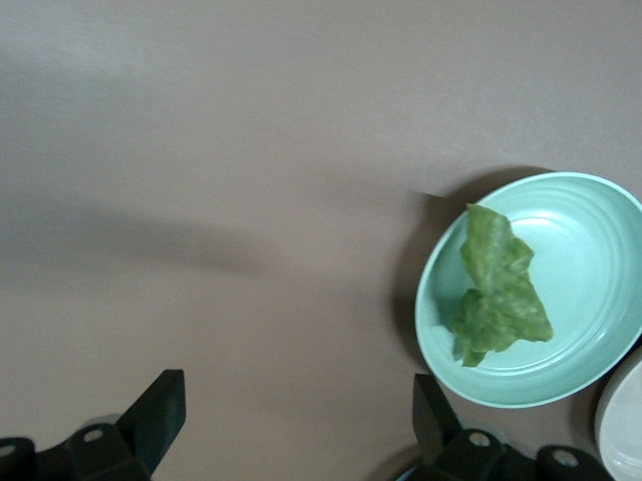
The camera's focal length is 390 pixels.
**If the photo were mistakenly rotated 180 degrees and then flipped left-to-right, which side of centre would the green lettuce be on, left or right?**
right

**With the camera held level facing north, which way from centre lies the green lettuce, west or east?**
east

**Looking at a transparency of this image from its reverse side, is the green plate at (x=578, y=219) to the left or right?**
left

